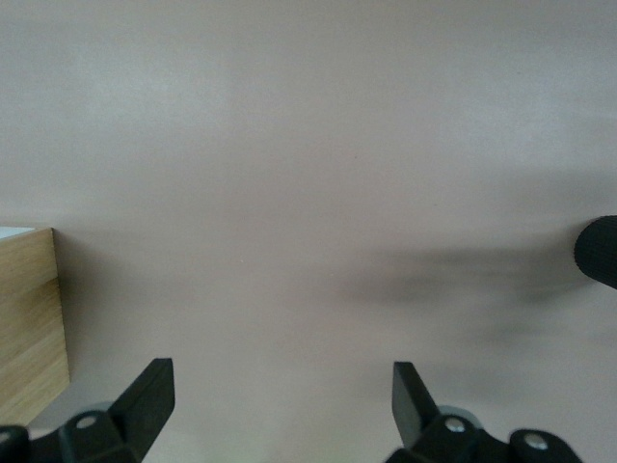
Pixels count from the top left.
Measured in 3D, the distance from the spot at pixel column 350, row 68 to the spot at pixel column 82, row 207 is 41.8 cm.
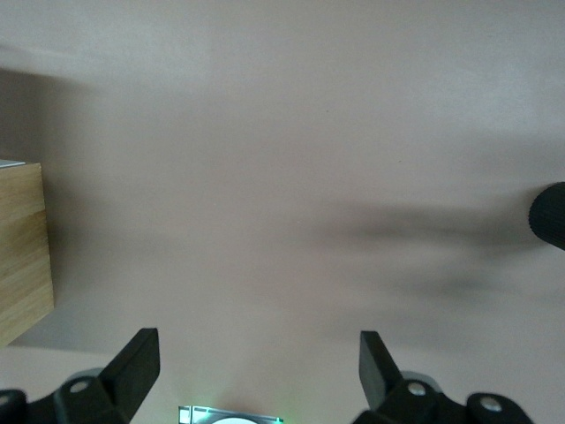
Measured in 3D, the distance from the spot at pixel column 465, row 116 to the spot at pixel column 210, row 81 is 36.2 cm.
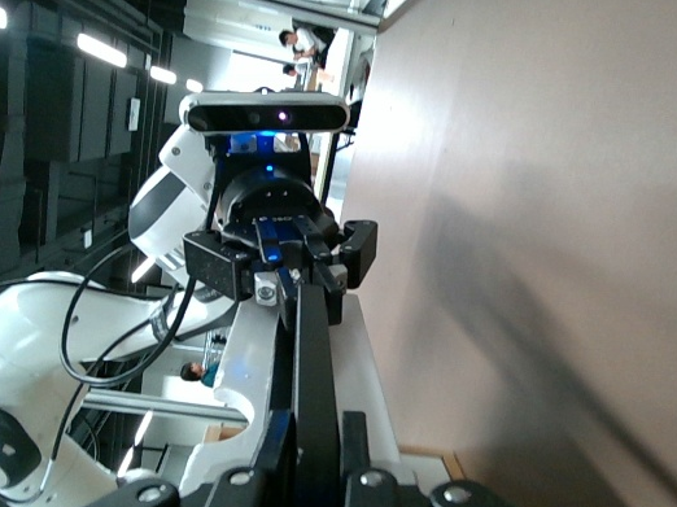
Measured in 3D, the distance from the spot at pixel column 265, row 476 to the spot at pixel column 451, row 397 is 36.0 cm.
